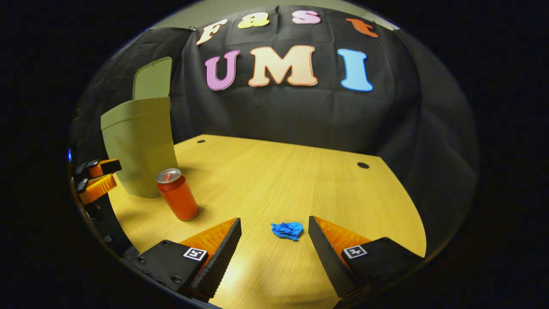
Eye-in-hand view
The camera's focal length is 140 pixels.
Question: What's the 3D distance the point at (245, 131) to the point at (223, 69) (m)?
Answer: about 0.477 m

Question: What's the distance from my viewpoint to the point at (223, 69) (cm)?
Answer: about 59.8 cm

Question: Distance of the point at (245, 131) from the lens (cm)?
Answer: about 77.3 cm

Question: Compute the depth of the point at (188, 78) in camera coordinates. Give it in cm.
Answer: about 70.2 cm

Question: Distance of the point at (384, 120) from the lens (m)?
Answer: about 0.454 m

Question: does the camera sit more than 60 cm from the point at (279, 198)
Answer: no

